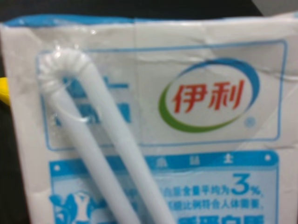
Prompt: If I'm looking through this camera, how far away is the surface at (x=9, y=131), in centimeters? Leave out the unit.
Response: 32.3

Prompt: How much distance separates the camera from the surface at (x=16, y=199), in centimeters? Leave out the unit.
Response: 30.1

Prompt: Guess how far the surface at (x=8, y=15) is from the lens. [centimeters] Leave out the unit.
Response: 37.4

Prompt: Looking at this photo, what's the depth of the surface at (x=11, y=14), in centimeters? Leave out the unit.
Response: 37.5

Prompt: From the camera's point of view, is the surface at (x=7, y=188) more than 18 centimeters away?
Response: Yes

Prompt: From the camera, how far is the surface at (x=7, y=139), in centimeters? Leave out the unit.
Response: 31.9

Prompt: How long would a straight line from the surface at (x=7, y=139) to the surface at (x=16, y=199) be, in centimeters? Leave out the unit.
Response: 6.7

